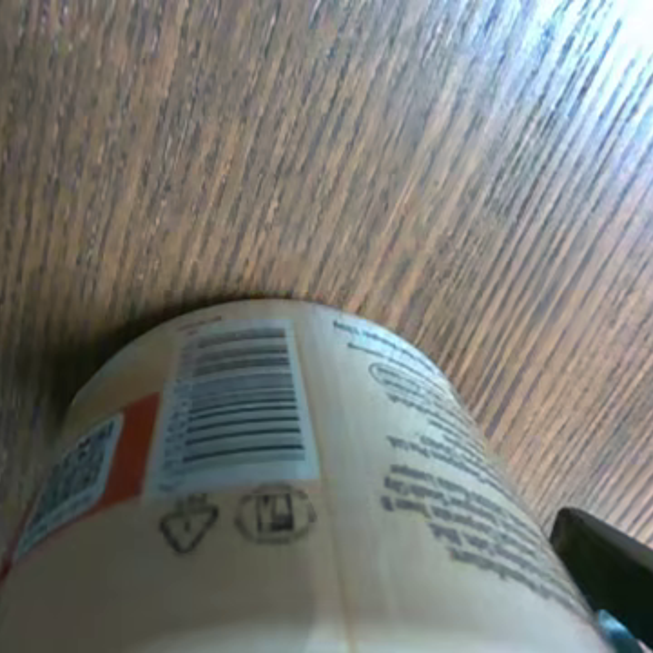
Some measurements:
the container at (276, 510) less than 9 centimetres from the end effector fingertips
Yes.
